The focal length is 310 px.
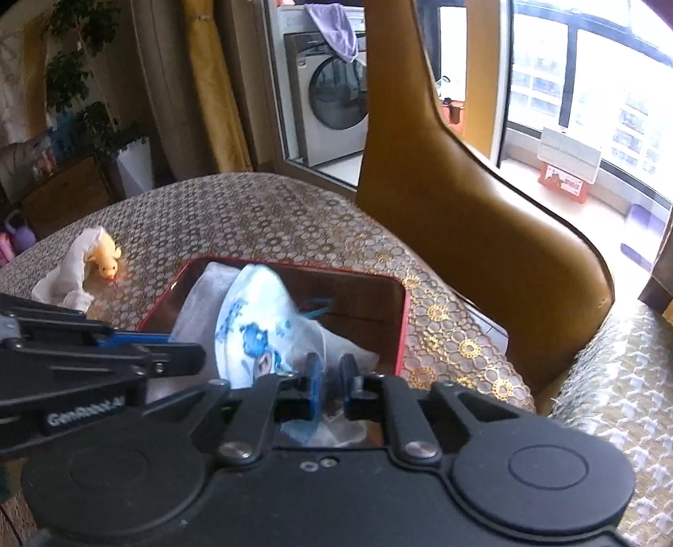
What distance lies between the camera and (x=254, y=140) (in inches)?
57.10

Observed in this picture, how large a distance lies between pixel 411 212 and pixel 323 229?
1.047 feet

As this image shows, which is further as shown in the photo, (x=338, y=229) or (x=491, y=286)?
(x=491, y=286)

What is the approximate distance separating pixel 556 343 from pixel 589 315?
0.08 meters

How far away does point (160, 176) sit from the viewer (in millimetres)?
1623

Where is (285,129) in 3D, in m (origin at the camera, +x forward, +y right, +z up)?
(1.427, -0.221, 0.789)

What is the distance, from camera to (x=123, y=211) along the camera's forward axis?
493 mm

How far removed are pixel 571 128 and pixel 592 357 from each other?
6.663 feet

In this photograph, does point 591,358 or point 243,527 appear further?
point 591,358

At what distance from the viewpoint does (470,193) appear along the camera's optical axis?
1.646ft

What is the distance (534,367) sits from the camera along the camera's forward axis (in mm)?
458

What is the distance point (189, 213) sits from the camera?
1.445 ft

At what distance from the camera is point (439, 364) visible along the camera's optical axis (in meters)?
0.23

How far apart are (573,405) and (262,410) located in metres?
0.37

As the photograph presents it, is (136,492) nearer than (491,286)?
Yes

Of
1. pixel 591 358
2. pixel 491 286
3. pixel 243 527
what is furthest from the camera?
pixel 491 286

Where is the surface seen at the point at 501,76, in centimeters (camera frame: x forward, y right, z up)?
(52.7, 40.1, 49.1)

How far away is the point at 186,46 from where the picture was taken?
104.9 cm

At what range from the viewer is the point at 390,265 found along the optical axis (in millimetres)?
316

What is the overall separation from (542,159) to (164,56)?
219.6 centimetres

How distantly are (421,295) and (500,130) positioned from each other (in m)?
0.65

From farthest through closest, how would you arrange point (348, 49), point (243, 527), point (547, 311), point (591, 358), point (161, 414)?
point (348, 49) → point (547, 311) → point (591, 358) → point (161, 414) → point (243, 527)

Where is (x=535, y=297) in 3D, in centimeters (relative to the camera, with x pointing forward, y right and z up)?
(44.1, 34.2, -1.8)
